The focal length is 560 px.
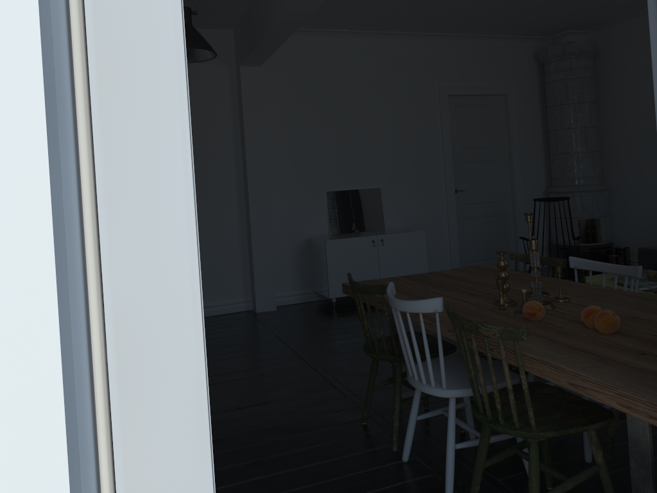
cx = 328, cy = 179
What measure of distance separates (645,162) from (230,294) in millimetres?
5167

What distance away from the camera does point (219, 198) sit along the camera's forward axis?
615 centimetres

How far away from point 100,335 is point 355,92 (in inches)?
258

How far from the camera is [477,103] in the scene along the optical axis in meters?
7.41

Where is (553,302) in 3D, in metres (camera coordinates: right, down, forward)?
(1.04, 0.57, 2.62)

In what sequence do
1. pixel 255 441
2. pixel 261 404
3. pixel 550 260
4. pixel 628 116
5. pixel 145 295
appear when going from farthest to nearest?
pixel 628 116, pixel 261 404, pixel 550 260, pixel 255 441, pixel 145 295

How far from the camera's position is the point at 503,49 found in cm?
752

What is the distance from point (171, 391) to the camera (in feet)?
0.94

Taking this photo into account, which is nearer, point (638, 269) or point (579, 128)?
point (638, 269)

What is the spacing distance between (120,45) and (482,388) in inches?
80.5

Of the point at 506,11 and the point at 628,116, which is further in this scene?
the point at 628,116

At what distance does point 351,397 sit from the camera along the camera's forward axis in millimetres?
3495

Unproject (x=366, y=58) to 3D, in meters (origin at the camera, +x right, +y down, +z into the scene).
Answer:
(0.45, -1.46, 6.81)

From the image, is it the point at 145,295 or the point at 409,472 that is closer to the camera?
the point at 145,295

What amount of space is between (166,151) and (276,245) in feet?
20.1

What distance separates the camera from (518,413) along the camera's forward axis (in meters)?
2.07

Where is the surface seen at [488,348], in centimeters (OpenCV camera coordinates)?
(56, 59, 197)

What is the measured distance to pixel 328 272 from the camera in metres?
5.96

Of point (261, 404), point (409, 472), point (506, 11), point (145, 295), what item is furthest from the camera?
point (506, 11)

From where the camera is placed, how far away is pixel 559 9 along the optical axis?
635 centimetres

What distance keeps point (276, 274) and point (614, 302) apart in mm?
4265

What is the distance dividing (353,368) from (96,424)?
3.94 meters

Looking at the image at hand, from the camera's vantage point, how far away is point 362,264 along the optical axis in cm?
610
